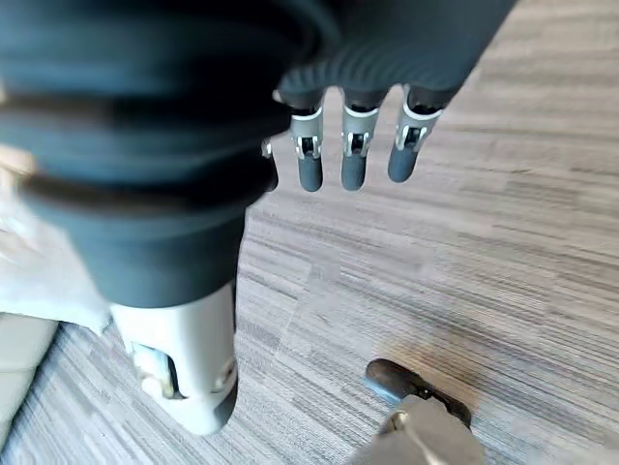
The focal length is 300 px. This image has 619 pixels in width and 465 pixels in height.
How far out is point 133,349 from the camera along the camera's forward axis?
0.060 meters

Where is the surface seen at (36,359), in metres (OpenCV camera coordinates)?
(-0.891, 0.387, 1.048)

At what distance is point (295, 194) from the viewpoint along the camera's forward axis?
0.838 m

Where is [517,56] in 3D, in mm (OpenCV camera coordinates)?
(484, -414, 662)

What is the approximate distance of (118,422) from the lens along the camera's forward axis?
877 millimetres

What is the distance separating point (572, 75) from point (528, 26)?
6.50 inches

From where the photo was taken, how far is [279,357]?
71.0cm

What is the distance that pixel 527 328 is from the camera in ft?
1.701

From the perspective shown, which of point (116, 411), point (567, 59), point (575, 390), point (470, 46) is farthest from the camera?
point (116, 411)

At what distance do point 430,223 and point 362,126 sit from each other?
55.5 cm

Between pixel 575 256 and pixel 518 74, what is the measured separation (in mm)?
407

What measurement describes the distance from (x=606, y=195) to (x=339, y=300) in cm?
51.1

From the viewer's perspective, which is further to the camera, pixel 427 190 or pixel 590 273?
pixel 427 190

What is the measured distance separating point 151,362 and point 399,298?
0.619 meters

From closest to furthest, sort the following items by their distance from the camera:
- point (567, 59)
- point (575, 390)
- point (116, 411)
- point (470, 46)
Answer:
point (470, 46), point (575, 390), point (567, 59), point (116, 411)

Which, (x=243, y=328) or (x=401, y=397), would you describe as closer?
(x=401, y=397)

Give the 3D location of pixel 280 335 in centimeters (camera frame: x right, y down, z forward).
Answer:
(-3.6, 21.0, 72.5)

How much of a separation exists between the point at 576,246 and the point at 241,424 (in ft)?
2.472

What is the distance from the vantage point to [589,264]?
50.6 centimetres

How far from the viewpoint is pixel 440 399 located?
21.17 inches

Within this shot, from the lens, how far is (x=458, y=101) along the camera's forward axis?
695mm

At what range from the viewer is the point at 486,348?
0.537 m

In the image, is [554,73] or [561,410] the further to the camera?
[554,73]
